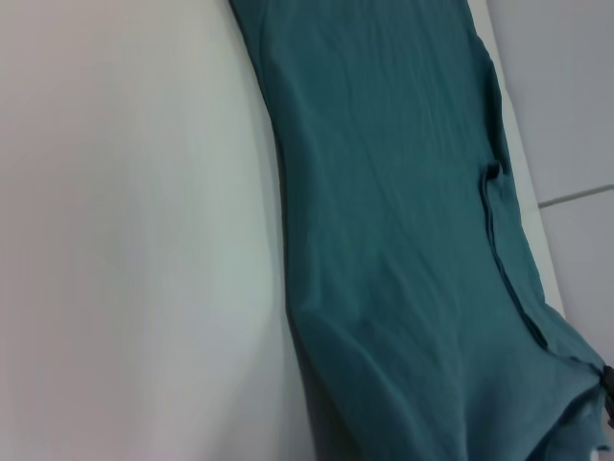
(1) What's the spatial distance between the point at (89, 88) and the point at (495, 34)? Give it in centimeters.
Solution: About 89.3 cm, straight-line.
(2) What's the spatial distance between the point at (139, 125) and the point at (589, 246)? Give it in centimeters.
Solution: About 78.7 cm, straight-line.
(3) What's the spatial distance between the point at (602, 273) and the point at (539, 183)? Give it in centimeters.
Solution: About 15.2 cm, straight-line.
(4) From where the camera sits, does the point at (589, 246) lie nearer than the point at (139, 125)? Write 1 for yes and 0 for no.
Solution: 0
